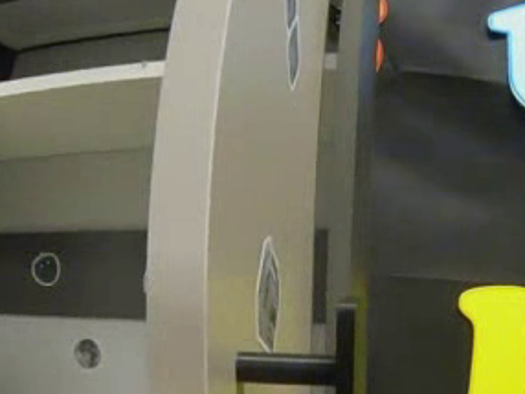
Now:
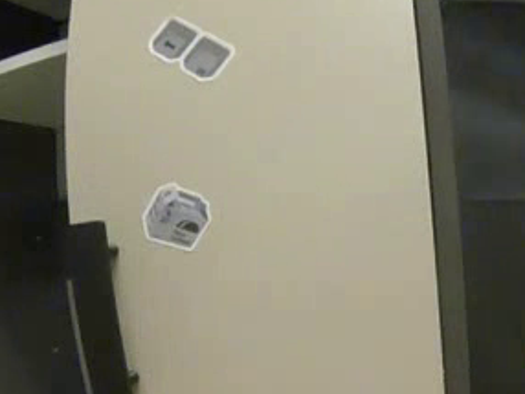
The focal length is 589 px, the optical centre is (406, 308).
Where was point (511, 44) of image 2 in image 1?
[453, 120]
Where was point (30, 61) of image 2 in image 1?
out of view
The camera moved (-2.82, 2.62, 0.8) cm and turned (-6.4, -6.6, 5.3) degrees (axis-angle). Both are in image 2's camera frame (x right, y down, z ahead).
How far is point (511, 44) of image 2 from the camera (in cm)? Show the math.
Same point in image 1: (453, 120)
Lens distortion: too large to triangulate
Depth ≈ 94.6 cm
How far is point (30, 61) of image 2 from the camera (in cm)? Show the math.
Same point in image 1: out of view, so can't triangulate
Depth ≈ 40.2 cm
